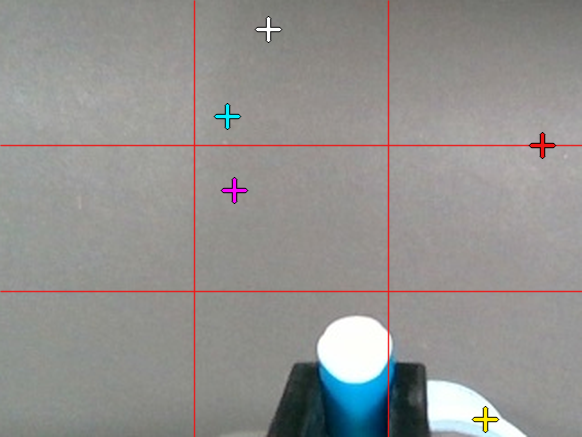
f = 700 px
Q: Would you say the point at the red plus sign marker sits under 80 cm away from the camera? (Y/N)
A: Y
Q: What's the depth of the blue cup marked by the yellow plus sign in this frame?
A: About 30.9 cm from the camera.
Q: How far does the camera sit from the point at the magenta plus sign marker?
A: Approximately 37.7 cm.
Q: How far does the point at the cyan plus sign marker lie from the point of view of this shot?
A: The camera is 38.2 cm from the point at the cyan plus sign marker.
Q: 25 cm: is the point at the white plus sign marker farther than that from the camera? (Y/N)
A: Y
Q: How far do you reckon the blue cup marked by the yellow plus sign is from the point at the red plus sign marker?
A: Estimated: 14.5 cm.
